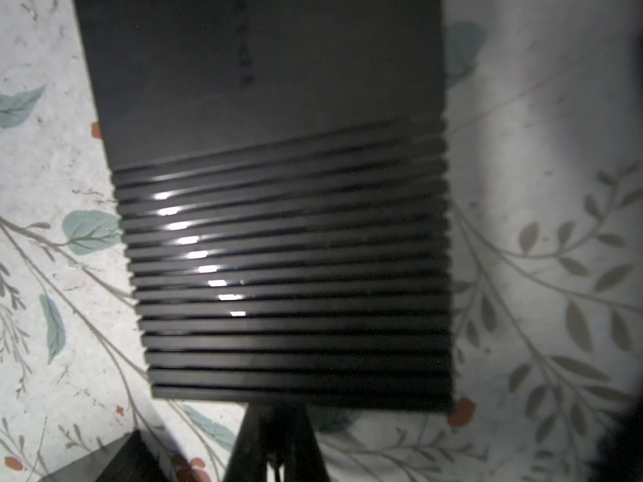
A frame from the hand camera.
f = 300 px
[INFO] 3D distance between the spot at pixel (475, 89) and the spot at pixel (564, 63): 1.7 cm.
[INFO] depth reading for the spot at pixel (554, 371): 8.5 cm.
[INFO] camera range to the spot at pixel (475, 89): 7.3 cm.
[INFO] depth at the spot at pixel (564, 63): 7.1 cm.
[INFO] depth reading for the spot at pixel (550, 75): 7.2 cm.
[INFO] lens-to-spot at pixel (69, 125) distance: 8.3 cm.
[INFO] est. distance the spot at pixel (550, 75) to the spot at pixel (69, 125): 12.7 cm.
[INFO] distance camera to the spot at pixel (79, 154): 8.5 cm.
